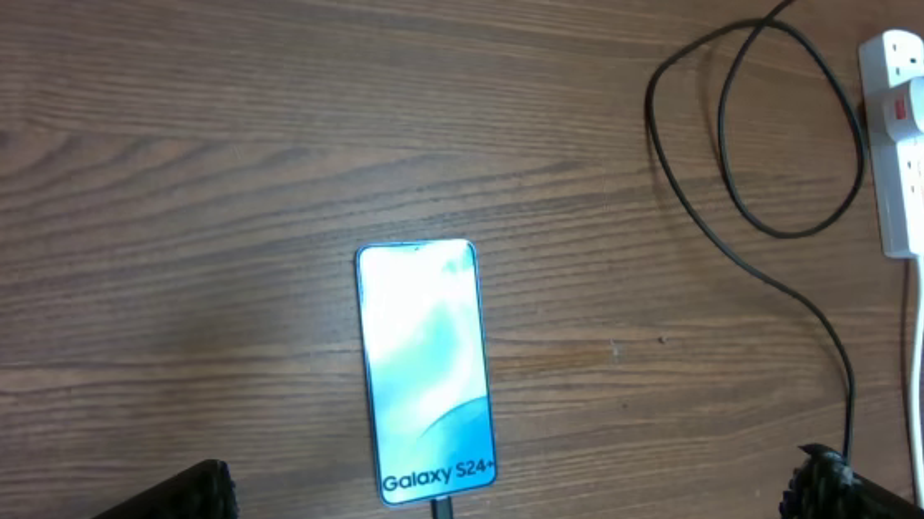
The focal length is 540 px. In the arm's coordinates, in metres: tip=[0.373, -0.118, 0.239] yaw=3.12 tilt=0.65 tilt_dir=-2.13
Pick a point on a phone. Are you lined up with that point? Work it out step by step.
Phone: at (417, 276)
Where the gripper would land if it went straight down: (347, 389)
Error right in the picture ≈ 0.040 m
Error up in the picture ≈ 0.070 m
Picture right, in the arm's axes = (cos(yaw), sin(yaw)) = (cos(3.12), sin(3.12)) = (-1.000, 0.022)
Picture up, in the arm's axes = (-sin(yaw), cos(yaw)) = (-0.022, -1.000)
Move = error right × picture right + error up × picture up = 0.040 × (-1.000, 0.022) + 0.070 × (-0.022, -1.000) = (-0.042, -0.069) m
Target = tip + move = (0.373, -0.118) + (-0.042, -0.069) = (0.331, -0.187) m
Length of the move = √((-0.042)² + (-0.069)²) = 0.081 m
Lined up (within 0.02 m)? 0.081 ≥ 0.02, so no
